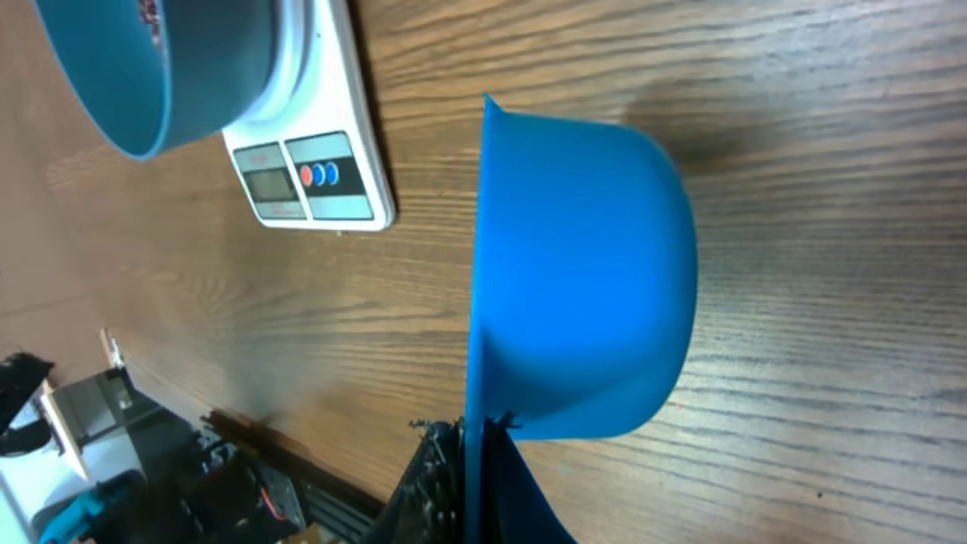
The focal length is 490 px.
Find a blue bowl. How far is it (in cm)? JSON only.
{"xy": [216, 37], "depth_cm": 21.9}
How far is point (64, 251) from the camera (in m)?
0.853
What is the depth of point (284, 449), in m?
0.547
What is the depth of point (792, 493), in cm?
20.5
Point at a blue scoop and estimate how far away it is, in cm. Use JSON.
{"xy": [585, 272], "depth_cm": 9.8}
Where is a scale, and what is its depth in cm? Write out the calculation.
Location: (299, 142)
Endpoints: (276, 33), (322, 229)
Span in pixels = √((322 − 276)² + (229 − 33)²) = 201 px
Physical span ≈ 12.3 cm
Depth = focal length × physical span / span in pixels = 490 × 12.3 / 201 = 30.0 cm
